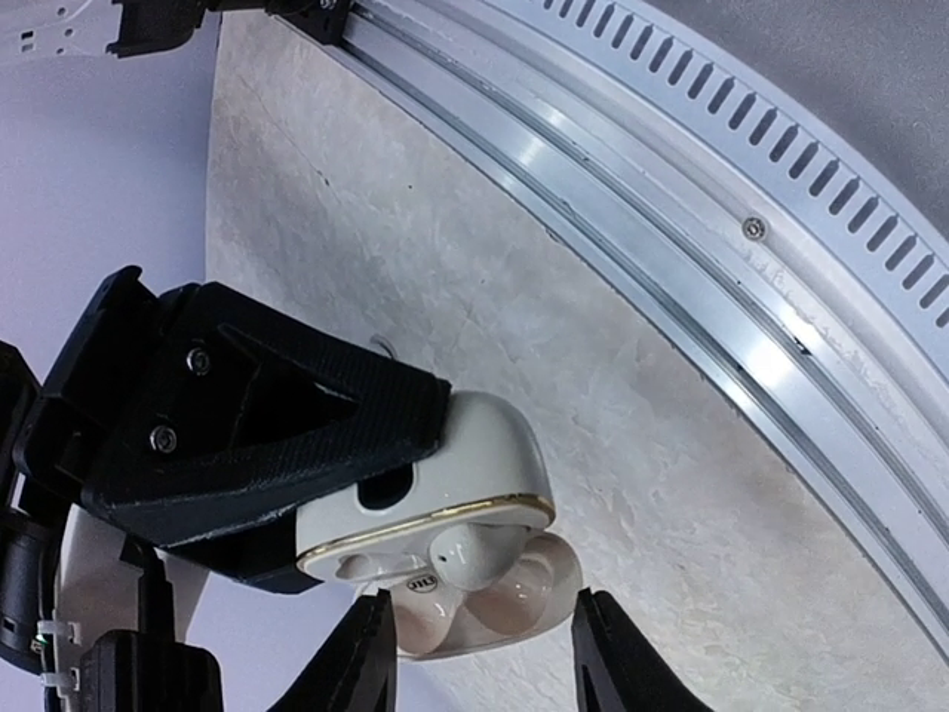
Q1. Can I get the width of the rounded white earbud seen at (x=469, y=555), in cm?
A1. It measures about 1.7 centimetres.

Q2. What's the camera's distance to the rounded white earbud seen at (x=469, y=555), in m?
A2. That's 0.090 metres.

